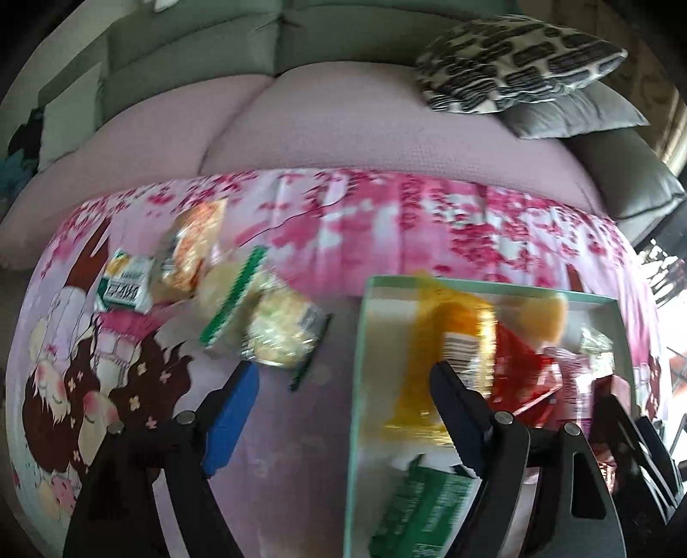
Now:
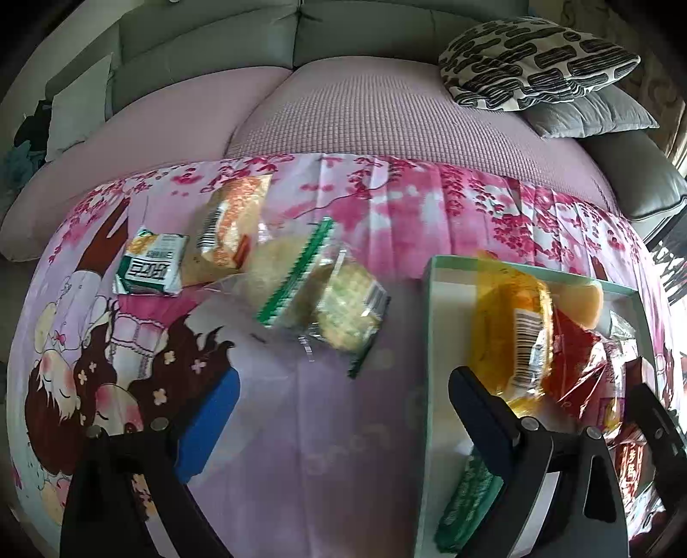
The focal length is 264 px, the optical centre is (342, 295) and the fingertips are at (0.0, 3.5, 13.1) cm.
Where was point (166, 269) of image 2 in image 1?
[136, 290]
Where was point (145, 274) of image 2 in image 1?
[120, 294]
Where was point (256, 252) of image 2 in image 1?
[205, 277]
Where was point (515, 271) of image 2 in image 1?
[452, 292]
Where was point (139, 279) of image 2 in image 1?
[115, 299]
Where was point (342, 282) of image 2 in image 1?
[272, 306]
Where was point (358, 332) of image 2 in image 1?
[292, 351]
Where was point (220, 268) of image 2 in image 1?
[178, 291]
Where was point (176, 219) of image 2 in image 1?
[149, 240]
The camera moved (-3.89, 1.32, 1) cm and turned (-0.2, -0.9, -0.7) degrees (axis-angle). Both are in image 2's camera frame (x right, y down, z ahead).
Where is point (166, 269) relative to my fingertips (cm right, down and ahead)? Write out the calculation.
Same point in image 1: (136, 290)
Lens distortion: too large to triangulate
Estimated depth ≈ 17.3 cm
Right of the camera ≈ -13.8 cm
Down from the camera ≈ -2.0 cm
Offset = (right, down, depth) - fingertips = (-13.8, -2.0, 17.3) - (0.0, 3.5, 13.1) = (-13.8, -5.5, 4.2) cm
If I closed now, would that point be between the fingertips? no
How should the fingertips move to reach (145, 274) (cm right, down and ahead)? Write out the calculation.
Same point in image 1: (120, 294)
Lens distortion: too large to triangulate
Estimated depth ≈ 16.9 cm
Right of the camera ≈ -15.8 cm
Down from the camera ≈ -1.7 cm
Offset = (right, down, depth) - fingertips = (-15.8, -1.7, 16.9) - (0.0, 3.5, 13.1) = (-15.8, -5.2, 3.8) cm
If I closed now, would that point be between the fingertips? no
